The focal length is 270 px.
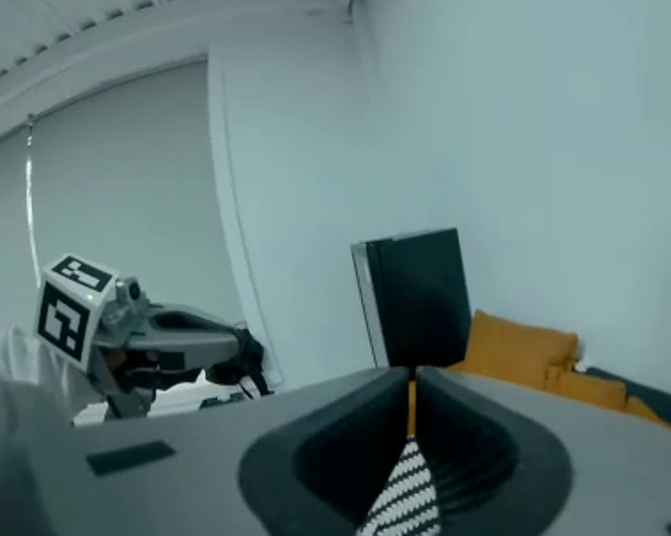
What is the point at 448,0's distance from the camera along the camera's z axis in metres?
0.590

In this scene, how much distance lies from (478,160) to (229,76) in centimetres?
151.2

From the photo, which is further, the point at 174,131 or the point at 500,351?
the point at 174,131

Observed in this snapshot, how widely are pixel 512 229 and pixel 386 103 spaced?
1034 millimetres

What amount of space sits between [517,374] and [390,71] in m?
1.438

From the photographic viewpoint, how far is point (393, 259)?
37.97 inches

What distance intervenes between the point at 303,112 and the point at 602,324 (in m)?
1.651

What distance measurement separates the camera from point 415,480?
26.13 inches

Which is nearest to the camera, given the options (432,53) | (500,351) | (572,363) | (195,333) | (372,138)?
(195,333)

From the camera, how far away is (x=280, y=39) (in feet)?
4.469

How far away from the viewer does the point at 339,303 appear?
5.042 feet

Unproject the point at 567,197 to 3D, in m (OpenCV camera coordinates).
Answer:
(0.509, -0.151, 0.436)

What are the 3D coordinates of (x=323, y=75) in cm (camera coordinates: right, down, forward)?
(-12.9, -115.1, 140.1)

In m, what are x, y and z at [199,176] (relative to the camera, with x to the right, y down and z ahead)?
(-0.837, -0.525, 1.541)

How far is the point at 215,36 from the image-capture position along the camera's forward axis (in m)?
1.336

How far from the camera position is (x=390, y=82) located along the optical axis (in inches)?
46.12

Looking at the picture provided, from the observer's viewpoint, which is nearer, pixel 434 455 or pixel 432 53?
pixel 434 455

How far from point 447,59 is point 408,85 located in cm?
31.8

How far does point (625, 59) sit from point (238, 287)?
172.2 centimetres

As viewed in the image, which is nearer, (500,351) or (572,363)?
(572,363)

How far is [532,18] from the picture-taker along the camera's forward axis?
0.348 metres

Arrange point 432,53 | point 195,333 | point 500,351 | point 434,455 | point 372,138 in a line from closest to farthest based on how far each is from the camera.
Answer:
point 434,455 → point 195,333 → point 500,351 → point 432,53 → point 372,138

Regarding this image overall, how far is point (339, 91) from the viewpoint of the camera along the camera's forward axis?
4.643 ft
